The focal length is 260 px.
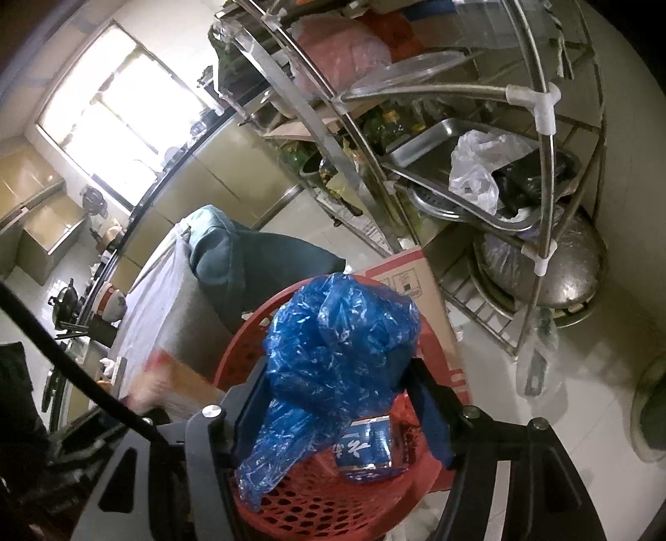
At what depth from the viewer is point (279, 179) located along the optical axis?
156.1 centimetres

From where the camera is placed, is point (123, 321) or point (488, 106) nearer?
point (488, 106)

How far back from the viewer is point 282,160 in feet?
4.840

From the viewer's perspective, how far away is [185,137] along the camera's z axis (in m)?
1.422

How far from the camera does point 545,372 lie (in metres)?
0.315

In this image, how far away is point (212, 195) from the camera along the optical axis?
1.425 meters

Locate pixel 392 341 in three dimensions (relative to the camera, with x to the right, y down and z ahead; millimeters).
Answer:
(19, 17, 88)

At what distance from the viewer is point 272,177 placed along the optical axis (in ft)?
5.021

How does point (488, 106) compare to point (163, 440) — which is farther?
point (488, 106)

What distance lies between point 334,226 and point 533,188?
108.0 cm

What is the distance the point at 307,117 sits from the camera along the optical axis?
357 mm

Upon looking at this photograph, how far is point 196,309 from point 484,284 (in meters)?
0.560

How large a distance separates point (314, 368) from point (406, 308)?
42 mm

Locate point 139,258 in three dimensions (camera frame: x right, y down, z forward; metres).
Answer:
(-1.412, -0.248, 1.410)

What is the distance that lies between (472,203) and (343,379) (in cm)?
28.1

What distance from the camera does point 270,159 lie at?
1.451 meters

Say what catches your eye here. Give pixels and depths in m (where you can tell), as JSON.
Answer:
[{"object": "cardboard box", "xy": [416, 283], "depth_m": 0.340}, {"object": "crumpled blue plastic bag", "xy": [337, 346], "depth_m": 0.090}, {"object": "white tiled floor", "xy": [562, 395]}]

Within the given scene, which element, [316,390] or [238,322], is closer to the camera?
[316,390]
